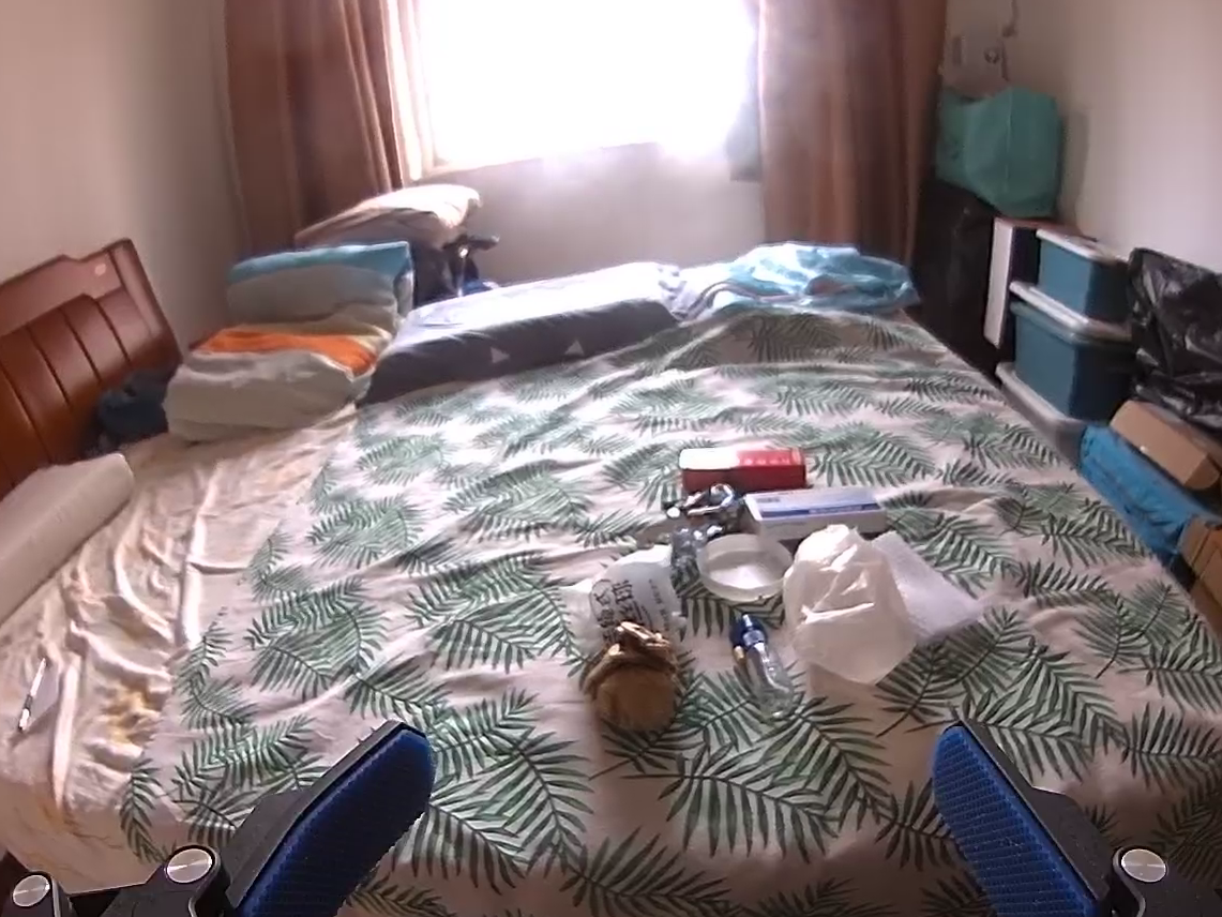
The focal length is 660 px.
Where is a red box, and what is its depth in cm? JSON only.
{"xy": [742, 469], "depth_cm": 72.6}
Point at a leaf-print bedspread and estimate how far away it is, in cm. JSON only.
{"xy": [480, 603], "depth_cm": 62.8}
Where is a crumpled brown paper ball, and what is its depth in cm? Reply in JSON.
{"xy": [630, 675], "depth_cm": 46.1}
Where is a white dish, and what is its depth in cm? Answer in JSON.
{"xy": [744, 566], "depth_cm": 62.7}
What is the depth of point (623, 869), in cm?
39.3
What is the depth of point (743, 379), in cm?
100.0
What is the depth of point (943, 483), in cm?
70.4
